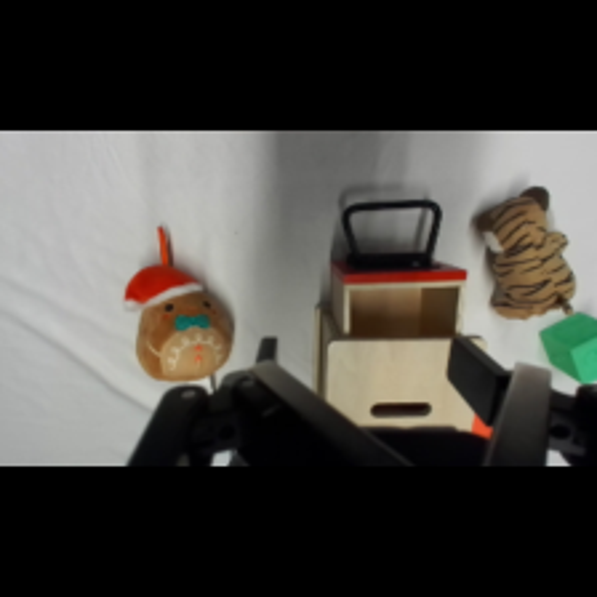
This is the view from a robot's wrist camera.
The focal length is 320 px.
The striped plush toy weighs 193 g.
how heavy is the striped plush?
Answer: The striped plush weighs 193 g.
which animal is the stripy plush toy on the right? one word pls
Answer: Tiger
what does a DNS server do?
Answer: Translates domain names into IP addresses
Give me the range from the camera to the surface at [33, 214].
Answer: In this image, the depth of the surface at [33, 214] is roughly 36.2 cm.
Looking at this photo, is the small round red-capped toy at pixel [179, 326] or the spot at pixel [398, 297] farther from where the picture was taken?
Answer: Of the two, the small round red-capped toy at pixel [179, 326] and the spot at pixel [398, 297], the farther is the spot at pixel [398, 297].
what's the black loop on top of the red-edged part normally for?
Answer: Gripping and pulling or lifting
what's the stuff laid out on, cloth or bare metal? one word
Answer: Cloth
